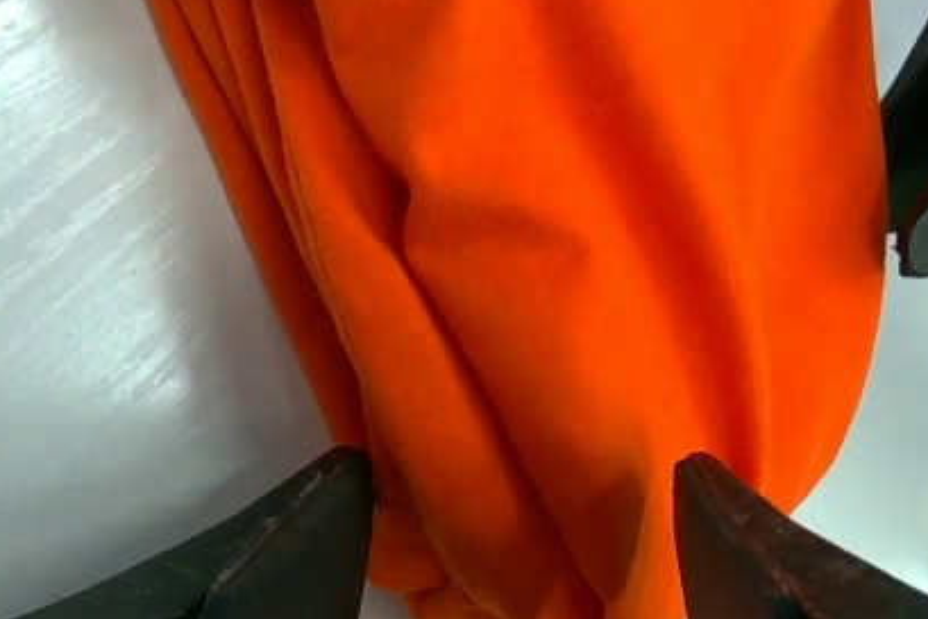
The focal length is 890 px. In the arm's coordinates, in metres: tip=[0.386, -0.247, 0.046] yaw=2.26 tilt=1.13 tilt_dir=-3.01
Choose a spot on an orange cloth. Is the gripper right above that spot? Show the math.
Orange cloth: at (525, 66)
Where the gripper would land: (525, 460)
Gap right in the picture ≈ -0.013 m
Gap up in the picture ≈ 0.060 m
Picture right, in the arm's axes = (cos(yaw), sin(yaw)) = (cos(2.26), sin(2.26)) = (-0.636, 0.772)
Picture up, in the arm's axes = (-sin(yaw), cos(yaw)) = (-0.772, -0.636)
Move = gap right × picture right + gap up × picture up = -0.013 × (-0.636, 0.772) + 0.060 × (-0.772, -0.636) = (-0.038, -0.048) m
Target = tip + move = (0.386, -0.247) + (-0.038, -0.048) = (0.348, -0.295) m
Length of the move = √((-0.038)² + (-0.048)²) = 0.061 m
Lined up (within 0.02 m)? 0.061 ≥ 0.02, so no
